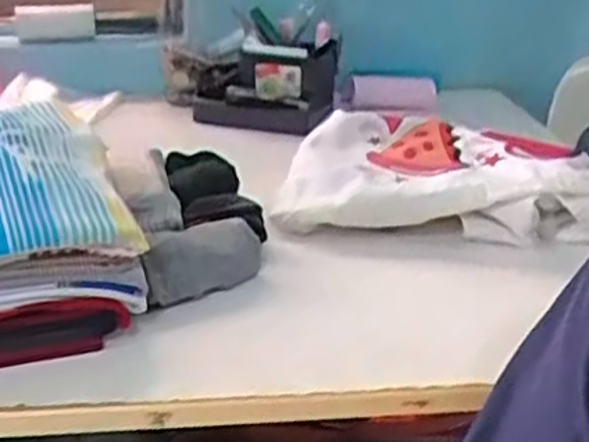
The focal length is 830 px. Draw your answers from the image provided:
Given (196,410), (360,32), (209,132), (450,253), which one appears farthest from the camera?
(360,32)

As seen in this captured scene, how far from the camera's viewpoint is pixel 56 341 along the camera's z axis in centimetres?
53.6

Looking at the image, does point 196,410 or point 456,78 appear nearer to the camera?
point 196,410

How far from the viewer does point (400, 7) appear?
1.065 m

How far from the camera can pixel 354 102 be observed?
104.4 cm

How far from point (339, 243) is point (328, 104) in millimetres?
413

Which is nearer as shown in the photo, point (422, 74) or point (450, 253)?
point (450, 253)

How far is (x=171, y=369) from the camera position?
558 millimetres

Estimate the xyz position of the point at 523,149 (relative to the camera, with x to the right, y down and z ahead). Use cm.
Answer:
(20.7, -6.5, 75.6)

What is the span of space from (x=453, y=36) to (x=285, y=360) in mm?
632

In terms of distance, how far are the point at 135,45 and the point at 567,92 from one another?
571mm

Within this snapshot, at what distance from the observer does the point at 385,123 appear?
812 millimetres

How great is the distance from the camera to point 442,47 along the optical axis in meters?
1.093

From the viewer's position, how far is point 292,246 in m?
0.689

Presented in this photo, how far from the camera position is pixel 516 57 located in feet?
3.710

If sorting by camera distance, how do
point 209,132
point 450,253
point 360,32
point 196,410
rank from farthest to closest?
point 360,32 → point 209,132 → point 450,253 → point 196,410

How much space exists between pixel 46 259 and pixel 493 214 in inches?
14.94

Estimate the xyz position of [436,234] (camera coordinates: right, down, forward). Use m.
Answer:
(0.121, 0.011, 0.710)

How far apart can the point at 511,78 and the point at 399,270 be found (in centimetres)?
54.4

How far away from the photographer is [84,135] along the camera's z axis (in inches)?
23.93

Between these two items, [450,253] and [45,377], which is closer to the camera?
[45,377]

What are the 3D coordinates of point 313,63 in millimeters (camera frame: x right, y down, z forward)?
(23, -195, 1026)

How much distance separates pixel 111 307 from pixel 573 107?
2.395ft
